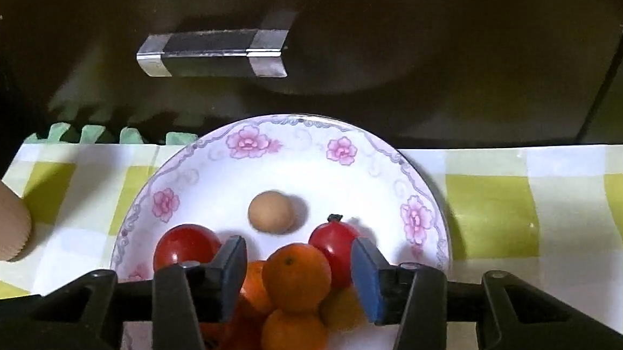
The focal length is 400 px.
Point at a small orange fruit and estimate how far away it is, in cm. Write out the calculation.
Position in the image: (295, 276)
Edge pixels: (262, 278), (331, 278)
Size in pixels = 331 − 262 = 69 px
Physical size ≈ 3.2 cm
Depth = focal length × physical size / size in pixels = 400 × 3.2 / 69 = 18.6 cm
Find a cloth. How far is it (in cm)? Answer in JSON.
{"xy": [604, 227], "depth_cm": 19.2}
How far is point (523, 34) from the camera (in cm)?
17.4
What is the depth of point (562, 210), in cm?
20.8
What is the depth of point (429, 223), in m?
0.199
